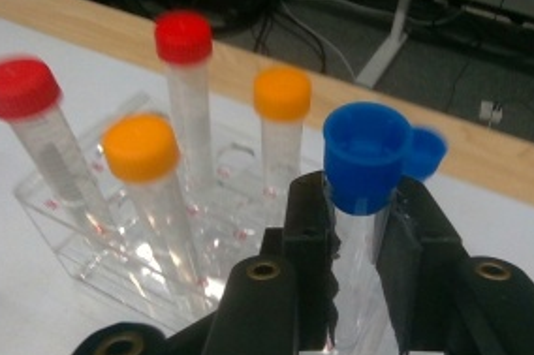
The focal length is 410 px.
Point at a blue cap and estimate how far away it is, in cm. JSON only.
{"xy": [367, 130], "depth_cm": 7.1}
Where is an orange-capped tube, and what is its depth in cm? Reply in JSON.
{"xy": [282, 85], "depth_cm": 14.5}
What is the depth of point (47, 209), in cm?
16.2
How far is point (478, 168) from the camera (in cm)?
33.3
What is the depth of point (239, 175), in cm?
18.4
